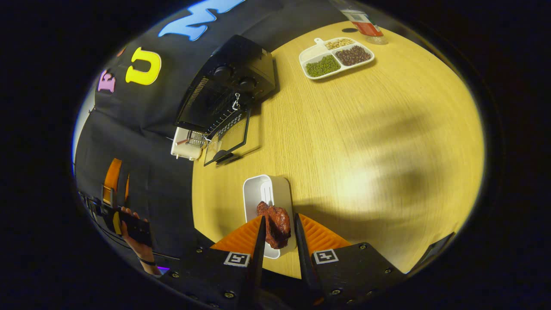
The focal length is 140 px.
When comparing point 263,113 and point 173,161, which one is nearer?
point 263,113

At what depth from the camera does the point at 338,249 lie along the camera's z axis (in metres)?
0.065

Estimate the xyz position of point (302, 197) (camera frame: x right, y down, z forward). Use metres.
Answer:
(0.040, 0.070, 0.202)

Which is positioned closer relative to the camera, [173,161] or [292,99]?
[292,99]

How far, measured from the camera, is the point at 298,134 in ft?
0.767

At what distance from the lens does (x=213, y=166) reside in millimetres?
489

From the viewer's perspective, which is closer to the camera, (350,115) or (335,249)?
(335,249)

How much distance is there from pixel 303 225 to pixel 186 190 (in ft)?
3.384

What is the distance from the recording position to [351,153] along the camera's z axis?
0.532 feet

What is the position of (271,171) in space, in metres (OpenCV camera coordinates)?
(-0.011, 0.029, 0.264)

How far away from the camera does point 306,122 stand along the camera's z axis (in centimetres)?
22.5

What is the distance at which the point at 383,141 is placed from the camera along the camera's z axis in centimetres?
13.2

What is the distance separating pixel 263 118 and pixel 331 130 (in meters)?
0.182

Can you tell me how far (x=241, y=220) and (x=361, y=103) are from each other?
37.2 centimetres

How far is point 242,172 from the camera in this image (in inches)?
13.25

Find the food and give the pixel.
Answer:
[275, 226]

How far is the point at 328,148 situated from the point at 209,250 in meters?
0.194

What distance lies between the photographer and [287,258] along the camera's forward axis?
0.187 meters
